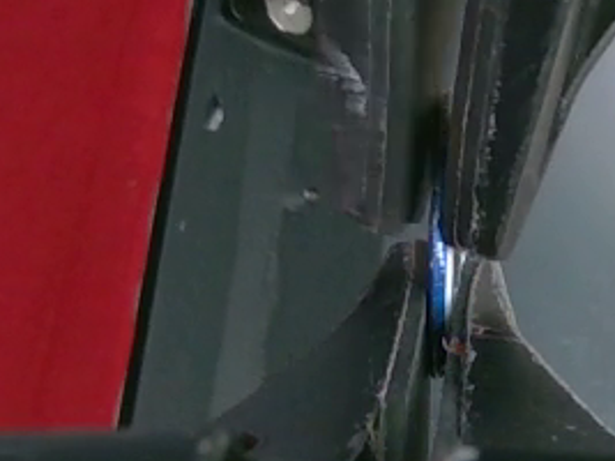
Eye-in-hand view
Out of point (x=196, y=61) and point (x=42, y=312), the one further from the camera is point (x=196, y=61).
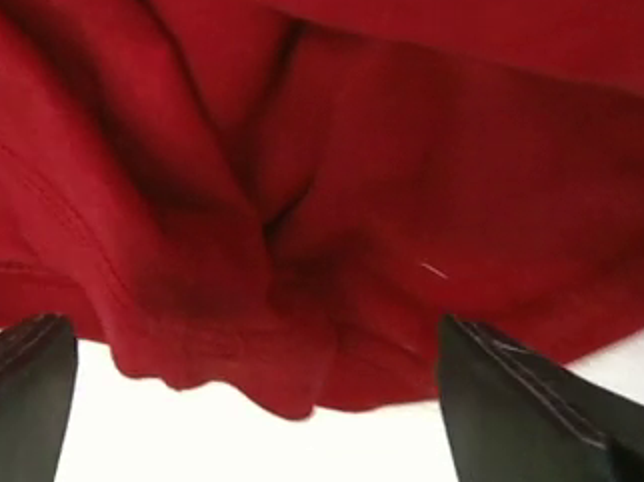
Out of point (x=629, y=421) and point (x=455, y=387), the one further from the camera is point (x=455, y=387).
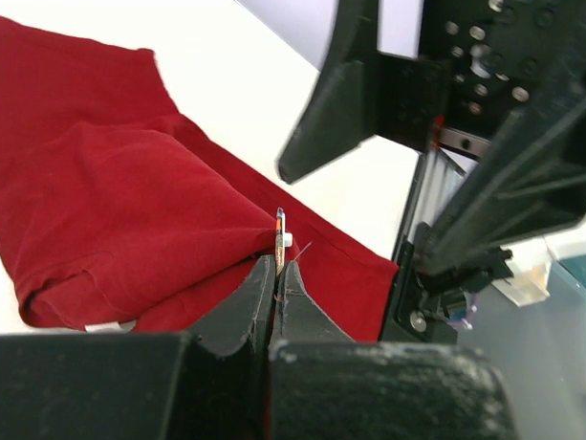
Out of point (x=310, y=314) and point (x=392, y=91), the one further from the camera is point (x=392, y=91).
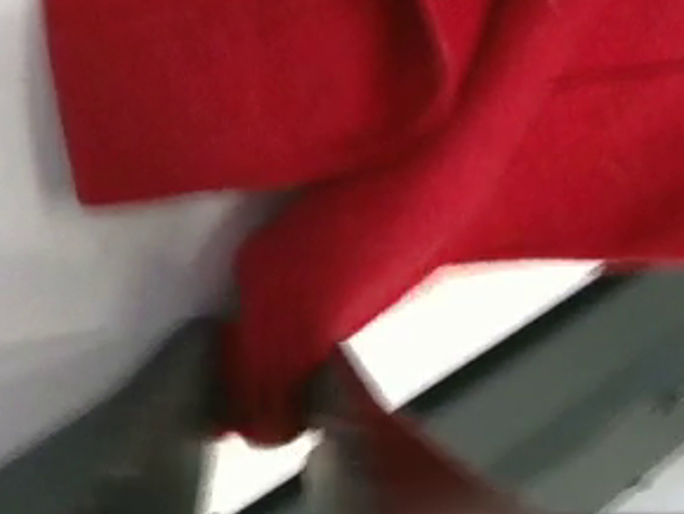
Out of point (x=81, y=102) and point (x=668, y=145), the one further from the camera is point (x=668, y=145).
